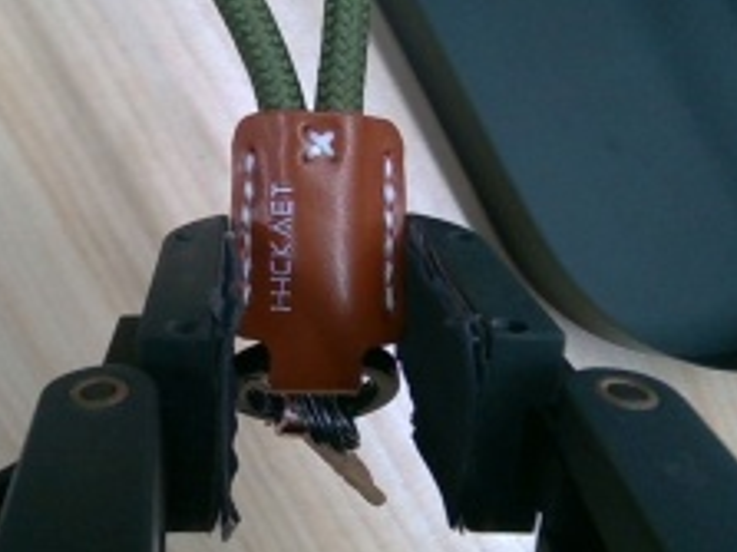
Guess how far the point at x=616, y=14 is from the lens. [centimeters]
26 cm
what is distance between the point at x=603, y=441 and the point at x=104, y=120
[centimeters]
20 cm
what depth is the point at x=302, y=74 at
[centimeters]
23 cm
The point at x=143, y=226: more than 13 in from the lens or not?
No
